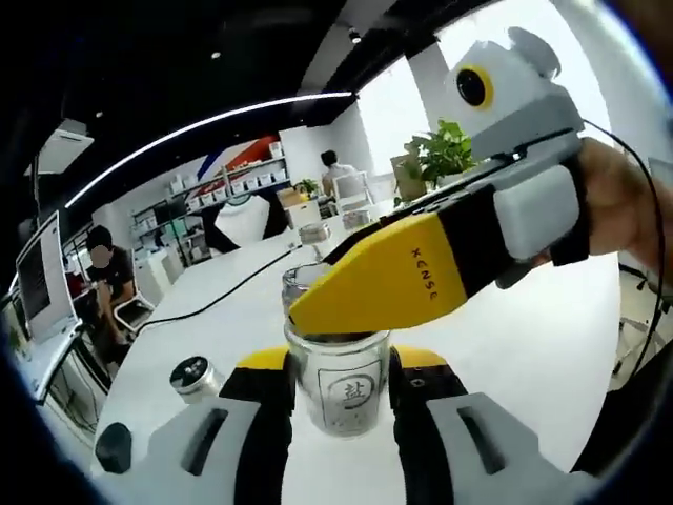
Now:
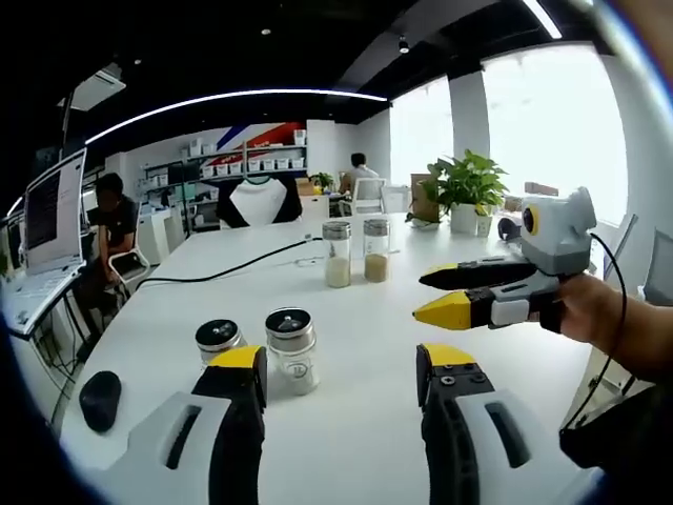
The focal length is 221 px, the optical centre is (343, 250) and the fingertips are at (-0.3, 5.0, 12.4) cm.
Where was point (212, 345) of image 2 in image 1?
[186, 386]
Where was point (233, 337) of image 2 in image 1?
[205, 373]
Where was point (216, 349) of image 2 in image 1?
[190, 390]
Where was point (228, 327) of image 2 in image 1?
[199, 365]
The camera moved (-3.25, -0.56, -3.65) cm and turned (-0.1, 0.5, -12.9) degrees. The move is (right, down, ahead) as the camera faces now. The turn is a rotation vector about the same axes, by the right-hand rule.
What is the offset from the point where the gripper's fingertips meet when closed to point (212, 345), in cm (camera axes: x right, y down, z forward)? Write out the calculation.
Same point in image 1: (186, 386)
Lens distortion: too large to triangulate
Depth by eye: about 14.6 cm
Right of the camera: about -10.7 cm
Down from the camera: about 7.8 cm
From the fingertips = (right, down, depth) - fingertips = (-10.7, 7.8, 14.6) - (-0.3, 5.0, 12.4) = (-10.4, 2.8, 2.2) cm
Between the fingers? no
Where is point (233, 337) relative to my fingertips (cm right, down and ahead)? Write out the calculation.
Same point in image 1: (205, 373)
Lens distortion: too large to triangulate
Depth by eye: about 16.1 cm
Right of the camera: about -9.3 cm
Down from the camera: about 7.4 cm
From the fingertips = (right, down, depth) - fingertips = (-9.3, 7.4, 16.1) - (-0.3, 5.0, 12.4) = (-9.0, 2.4, 3.7) cm
Between the fingers? no
